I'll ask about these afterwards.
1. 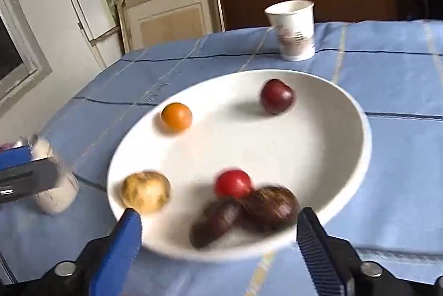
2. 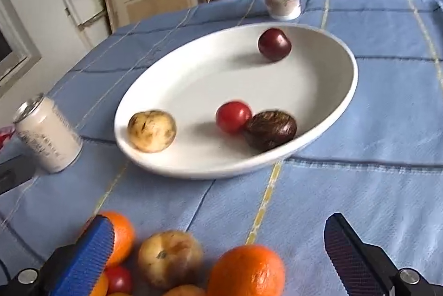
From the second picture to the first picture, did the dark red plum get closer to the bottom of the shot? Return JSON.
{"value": "yes"}
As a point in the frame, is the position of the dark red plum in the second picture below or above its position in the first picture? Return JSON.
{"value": "above"}
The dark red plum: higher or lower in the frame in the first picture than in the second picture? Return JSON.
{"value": "lower"}
